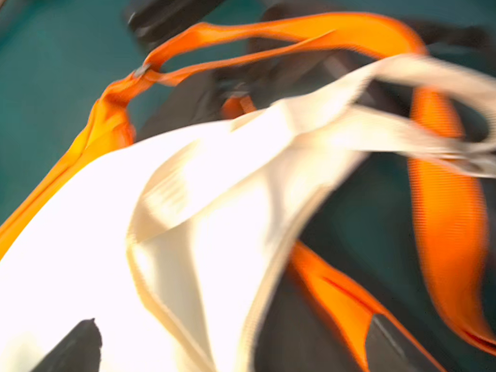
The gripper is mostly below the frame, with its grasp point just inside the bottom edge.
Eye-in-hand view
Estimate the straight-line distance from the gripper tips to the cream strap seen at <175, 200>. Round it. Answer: 9 centimeters
